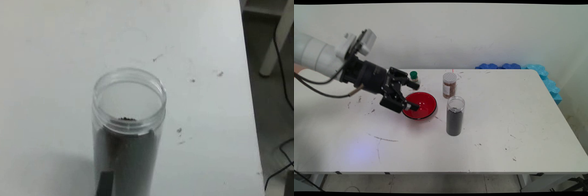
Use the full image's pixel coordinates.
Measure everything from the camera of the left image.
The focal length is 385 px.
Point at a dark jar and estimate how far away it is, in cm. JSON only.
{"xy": [127, 143], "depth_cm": 32.7}
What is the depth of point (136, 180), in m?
0.383
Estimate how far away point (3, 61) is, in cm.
57.6
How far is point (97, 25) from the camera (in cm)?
64.0
